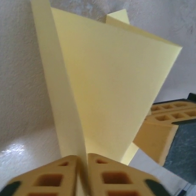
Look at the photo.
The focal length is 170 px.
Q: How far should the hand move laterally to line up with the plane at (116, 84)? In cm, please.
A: 2.0 cm to the right to line up with the plane at (116, 84).
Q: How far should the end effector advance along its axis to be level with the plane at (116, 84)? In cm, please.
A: It's 2.3 cm.
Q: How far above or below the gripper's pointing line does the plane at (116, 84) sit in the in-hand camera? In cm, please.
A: Should be 3.7 cm up.
